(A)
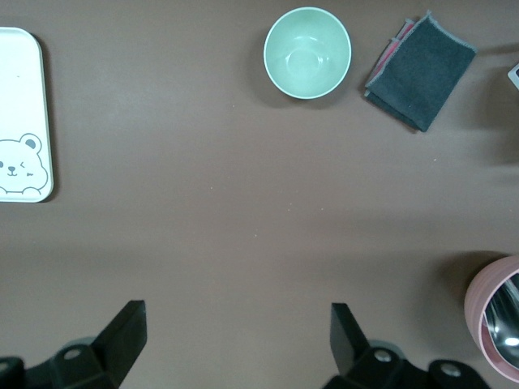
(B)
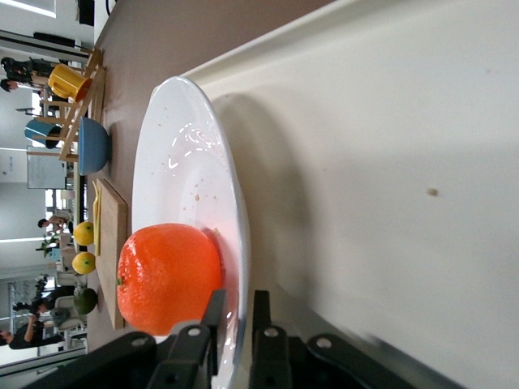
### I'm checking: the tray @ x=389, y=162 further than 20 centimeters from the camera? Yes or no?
No

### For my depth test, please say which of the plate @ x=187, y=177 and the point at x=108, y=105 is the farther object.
I think the point at x=108, y=105.

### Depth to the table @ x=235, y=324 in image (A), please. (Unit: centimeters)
Looks like 55.3 centimeters.

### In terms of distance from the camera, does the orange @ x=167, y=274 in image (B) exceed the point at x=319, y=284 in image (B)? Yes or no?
Yes

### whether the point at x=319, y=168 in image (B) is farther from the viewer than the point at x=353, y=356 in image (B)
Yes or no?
Yes

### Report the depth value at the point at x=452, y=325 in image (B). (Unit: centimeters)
That's 9.2 centimeters.

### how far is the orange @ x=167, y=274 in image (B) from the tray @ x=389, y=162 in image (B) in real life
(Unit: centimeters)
About 13.6 centimeters, straight-line.

